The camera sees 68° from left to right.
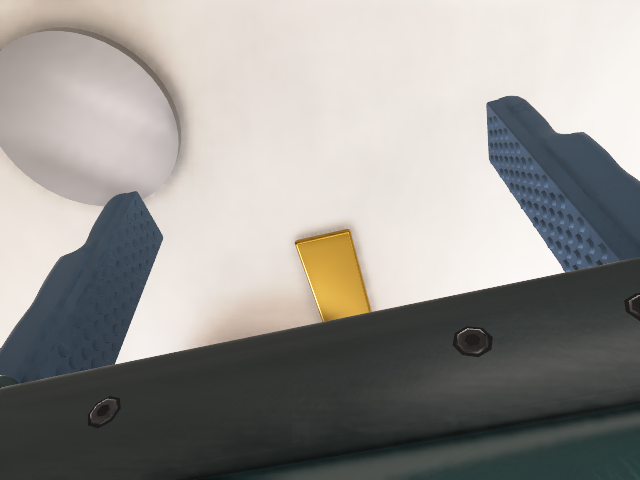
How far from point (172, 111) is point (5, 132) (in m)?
0.06

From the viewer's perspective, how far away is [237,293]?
23.4 centimetres

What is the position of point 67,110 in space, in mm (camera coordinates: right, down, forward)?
(-91, -47, 171)

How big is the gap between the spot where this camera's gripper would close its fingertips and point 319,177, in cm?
4.5

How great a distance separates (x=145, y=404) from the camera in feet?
0.21

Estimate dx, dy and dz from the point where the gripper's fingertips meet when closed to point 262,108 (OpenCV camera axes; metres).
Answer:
(-0.019, -0.029, 0.026)

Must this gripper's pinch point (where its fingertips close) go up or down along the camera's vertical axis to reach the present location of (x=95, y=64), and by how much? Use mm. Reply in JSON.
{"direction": "up", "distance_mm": 39}

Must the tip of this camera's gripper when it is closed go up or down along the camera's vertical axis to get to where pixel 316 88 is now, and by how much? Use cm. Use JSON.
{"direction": "up", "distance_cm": 3.5}

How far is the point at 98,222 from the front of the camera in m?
0.14

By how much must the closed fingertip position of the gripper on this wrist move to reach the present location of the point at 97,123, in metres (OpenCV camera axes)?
(-0.079, -0.022, 0.023)

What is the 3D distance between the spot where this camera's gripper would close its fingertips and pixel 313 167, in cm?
4.3

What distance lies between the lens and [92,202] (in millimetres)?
194

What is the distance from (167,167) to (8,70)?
0.197 feet

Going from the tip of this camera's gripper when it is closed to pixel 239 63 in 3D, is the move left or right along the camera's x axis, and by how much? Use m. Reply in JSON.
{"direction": "left", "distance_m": 0.026}

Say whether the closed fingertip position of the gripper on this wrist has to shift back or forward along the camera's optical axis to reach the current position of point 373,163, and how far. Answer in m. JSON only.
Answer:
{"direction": "forward", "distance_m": 0.042}

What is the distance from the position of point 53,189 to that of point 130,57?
6.6 centimetres

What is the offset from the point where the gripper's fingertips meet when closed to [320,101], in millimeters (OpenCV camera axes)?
(3, -31, 25)

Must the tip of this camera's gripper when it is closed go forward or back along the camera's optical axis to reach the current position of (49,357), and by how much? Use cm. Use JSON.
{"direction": "back", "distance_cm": 5.2}

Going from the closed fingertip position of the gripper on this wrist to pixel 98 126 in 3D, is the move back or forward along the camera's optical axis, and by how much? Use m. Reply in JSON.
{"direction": "forward", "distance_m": 0.023}

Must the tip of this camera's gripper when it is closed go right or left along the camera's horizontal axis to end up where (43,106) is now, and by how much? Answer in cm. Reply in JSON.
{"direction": "left", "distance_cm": 9.6}
